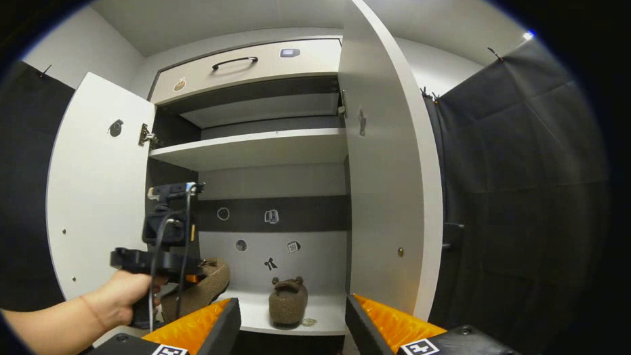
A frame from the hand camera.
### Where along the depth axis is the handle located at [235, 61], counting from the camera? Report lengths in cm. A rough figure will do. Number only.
43

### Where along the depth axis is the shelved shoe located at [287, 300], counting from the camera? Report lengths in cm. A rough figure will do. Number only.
37

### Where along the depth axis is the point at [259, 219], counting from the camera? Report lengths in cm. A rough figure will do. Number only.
66

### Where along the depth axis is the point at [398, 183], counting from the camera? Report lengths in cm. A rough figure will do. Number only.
16

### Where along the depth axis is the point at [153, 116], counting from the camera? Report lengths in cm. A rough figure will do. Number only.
41

